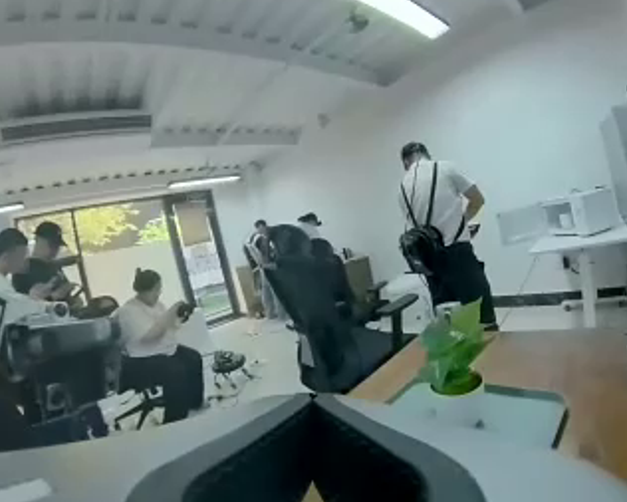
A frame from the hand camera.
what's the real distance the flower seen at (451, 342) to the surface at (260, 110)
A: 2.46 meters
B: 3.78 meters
B

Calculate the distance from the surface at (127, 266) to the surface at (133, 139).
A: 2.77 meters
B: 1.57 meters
A

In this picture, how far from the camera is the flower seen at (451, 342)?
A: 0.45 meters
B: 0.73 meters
A

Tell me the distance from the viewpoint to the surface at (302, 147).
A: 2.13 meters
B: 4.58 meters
B

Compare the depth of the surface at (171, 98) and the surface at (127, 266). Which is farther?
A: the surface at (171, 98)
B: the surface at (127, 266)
B

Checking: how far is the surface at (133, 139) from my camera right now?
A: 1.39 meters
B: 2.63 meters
B

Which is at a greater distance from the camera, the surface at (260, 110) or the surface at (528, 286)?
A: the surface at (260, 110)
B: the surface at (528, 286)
A

